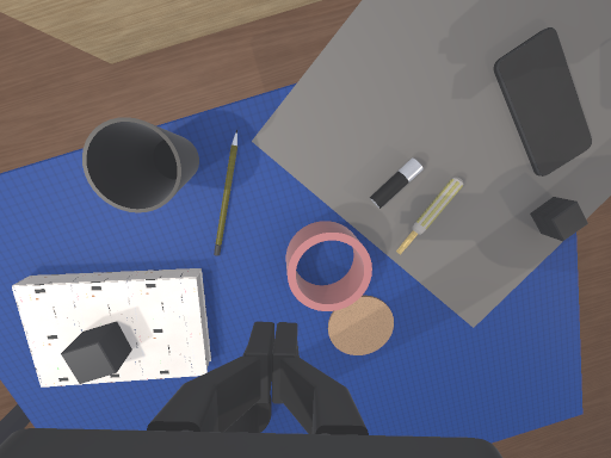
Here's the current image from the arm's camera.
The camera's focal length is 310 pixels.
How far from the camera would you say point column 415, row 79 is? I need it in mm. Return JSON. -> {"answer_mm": 339}
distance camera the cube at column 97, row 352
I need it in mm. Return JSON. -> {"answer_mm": 320}
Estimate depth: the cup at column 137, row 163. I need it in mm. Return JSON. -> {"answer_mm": 304}
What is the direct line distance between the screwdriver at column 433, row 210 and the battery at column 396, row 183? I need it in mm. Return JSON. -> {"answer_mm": 59}
